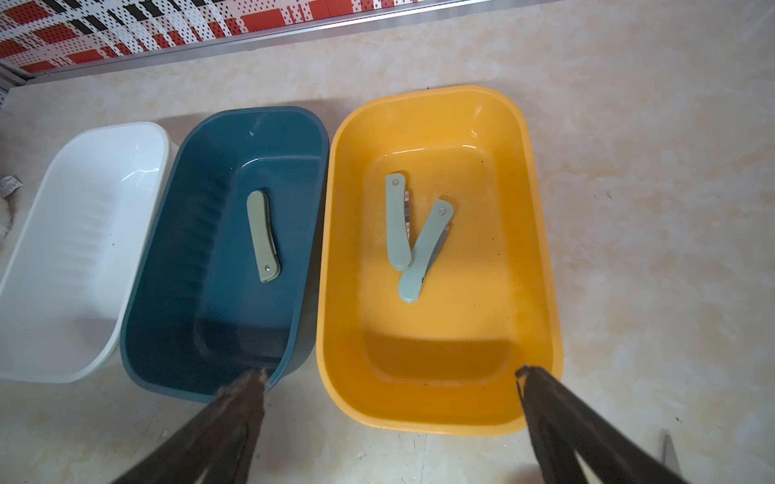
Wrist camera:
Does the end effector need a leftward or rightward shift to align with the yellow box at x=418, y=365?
Right
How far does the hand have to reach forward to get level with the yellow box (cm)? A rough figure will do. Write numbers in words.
Eleven centimetres
